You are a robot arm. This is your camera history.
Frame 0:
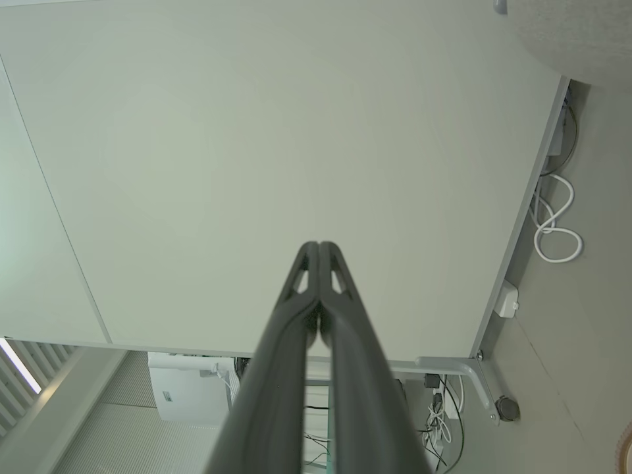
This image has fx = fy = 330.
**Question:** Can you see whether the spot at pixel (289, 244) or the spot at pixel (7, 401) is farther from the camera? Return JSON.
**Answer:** {"estimate": "spot at pixel (7, 401)"}

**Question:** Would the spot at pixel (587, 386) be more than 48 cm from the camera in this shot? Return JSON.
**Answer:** {"estimate": true}

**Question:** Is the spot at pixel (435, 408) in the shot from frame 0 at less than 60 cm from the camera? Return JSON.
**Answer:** {"estimate": false}

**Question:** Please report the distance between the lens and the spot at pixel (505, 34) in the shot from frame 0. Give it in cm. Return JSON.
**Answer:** {"estimate_cm": 57}

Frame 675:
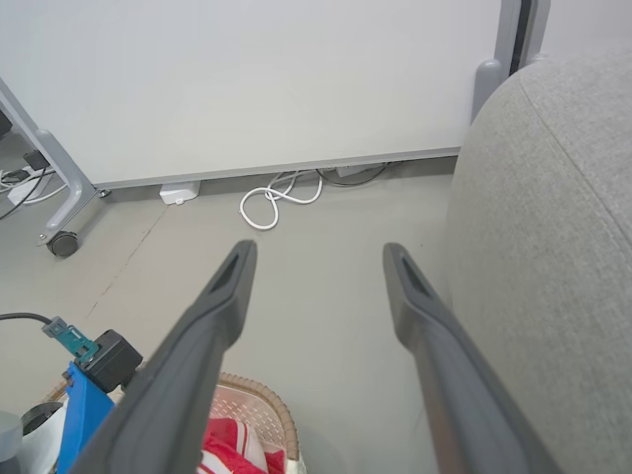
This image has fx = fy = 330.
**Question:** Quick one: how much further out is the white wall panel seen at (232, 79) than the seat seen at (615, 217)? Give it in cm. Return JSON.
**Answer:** {"estimate_cm": 46}

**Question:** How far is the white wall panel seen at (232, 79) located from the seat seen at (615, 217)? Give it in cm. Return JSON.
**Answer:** {"estimate_cm": 62}

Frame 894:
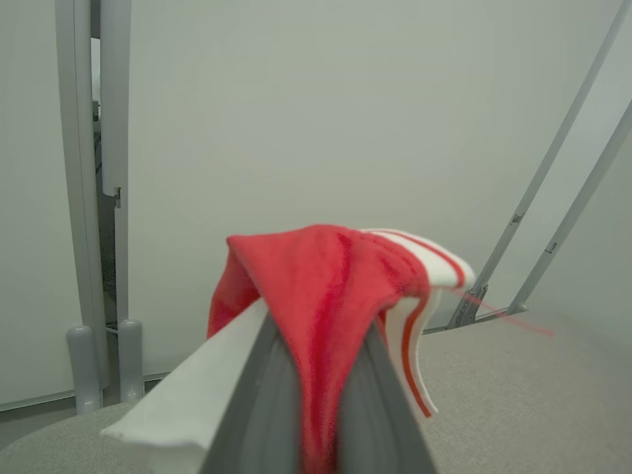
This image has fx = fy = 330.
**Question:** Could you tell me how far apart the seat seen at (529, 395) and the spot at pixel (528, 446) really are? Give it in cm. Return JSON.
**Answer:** {"estimate_cm": 11}

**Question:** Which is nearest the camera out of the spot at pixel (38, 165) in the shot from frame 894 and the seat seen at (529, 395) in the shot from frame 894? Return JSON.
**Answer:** {"estimate": "spot at pixel (38, 165) in the shot from frame 894"}

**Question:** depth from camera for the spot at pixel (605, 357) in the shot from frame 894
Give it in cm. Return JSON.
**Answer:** {"estimate_cm": 65}

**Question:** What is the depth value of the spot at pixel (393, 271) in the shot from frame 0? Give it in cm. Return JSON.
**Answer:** {"estimate_cm": 86}

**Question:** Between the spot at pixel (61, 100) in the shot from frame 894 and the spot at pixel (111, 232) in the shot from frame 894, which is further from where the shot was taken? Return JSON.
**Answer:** {"estimate": "spot at pixel (111, 232) in the shot from frame 894"}

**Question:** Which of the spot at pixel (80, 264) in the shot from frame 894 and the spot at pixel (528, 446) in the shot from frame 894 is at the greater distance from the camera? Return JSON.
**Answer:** {"estimate": "spot at pixel (80, 264) in the shot from frame 894"}

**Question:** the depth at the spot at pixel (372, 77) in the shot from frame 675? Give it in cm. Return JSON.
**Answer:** {"estimate_cm": 57}

